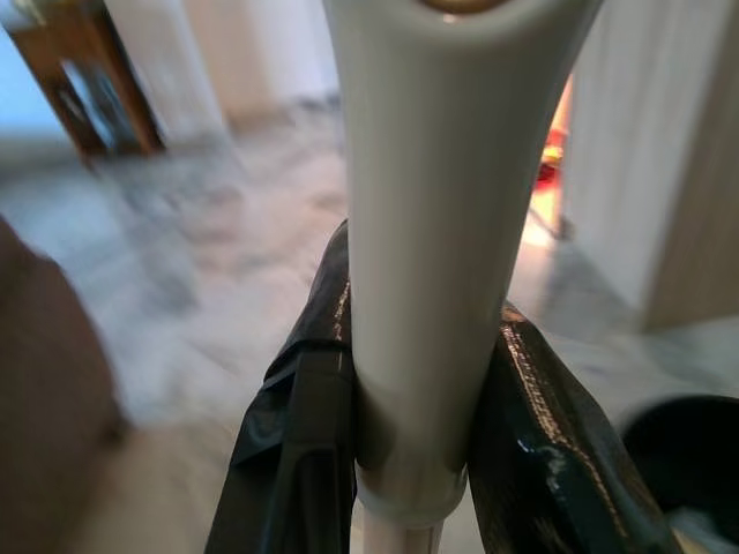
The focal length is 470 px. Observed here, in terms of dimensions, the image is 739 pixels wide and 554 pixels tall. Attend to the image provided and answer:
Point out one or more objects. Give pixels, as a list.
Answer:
- white broom handle (445, 232)

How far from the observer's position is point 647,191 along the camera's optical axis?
87.5 cm

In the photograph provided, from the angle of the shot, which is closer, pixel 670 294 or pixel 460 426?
pixel 460 426

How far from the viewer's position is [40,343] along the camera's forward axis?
2.670ft

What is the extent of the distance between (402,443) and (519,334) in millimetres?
25

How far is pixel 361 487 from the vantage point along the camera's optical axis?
0.283ft

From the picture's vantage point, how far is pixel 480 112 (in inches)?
2.37

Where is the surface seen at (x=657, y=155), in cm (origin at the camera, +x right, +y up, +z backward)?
(51.2, 22.2, -83.3)

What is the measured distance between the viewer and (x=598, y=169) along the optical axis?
3.362ft

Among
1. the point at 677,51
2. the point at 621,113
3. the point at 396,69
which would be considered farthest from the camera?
the point at 621,113

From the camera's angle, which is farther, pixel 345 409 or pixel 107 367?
pixel 107 367

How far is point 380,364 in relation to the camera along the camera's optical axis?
2.56 inches

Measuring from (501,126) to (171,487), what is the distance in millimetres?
1036

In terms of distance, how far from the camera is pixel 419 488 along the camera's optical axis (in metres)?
0.081

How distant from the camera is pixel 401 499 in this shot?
0.084 m

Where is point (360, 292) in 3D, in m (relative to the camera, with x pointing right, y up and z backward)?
(-0.002, -0.002, -0.062)

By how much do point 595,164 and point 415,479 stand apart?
43.85 inches

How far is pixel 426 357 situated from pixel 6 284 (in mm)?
980
